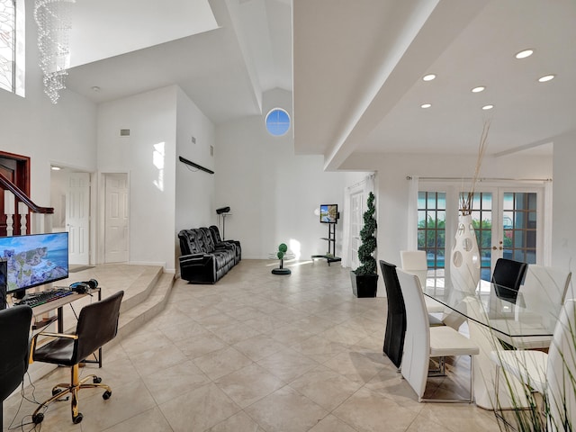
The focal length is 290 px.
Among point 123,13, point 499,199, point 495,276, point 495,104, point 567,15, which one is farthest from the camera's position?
point 499,199

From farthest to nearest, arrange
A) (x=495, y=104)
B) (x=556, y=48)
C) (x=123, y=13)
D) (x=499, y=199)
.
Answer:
(x=499, y=199), (x=123, y=13), (x=495, y=104), (x=556, y=48)

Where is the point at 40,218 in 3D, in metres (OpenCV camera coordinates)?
(-2.33, 0.02, 2.73)

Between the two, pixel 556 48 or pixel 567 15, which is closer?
pixel 567 15

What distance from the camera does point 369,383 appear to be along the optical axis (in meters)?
2.36

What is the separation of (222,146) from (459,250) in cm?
712

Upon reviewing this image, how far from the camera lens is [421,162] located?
498cm

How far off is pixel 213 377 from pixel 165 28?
4.84m

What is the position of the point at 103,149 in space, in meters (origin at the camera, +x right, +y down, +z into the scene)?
(-3.74, -1.34, 5.84)

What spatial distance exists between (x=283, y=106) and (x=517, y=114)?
649 cm

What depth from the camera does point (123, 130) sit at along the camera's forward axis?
19.1ft

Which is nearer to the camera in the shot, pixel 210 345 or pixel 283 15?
pixel 210 345

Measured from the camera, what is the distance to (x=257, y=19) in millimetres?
5449

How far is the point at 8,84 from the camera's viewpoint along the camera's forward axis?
4086 mm

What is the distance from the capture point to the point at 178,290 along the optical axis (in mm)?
5113

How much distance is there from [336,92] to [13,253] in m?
2.76

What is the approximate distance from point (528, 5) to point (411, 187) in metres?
3.54

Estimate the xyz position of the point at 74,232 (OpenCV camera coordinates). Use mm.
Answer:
(-4274, 333, 5781)

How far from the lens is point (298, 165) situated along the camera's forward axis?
336 inches

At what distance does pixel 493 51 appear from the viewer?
1.92 metres

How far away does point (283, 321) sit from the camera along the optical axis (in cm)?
371

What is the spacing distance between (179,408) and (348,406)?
121 cm

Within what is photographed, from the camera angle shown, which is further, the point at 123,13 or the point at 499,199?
the point at 499,199
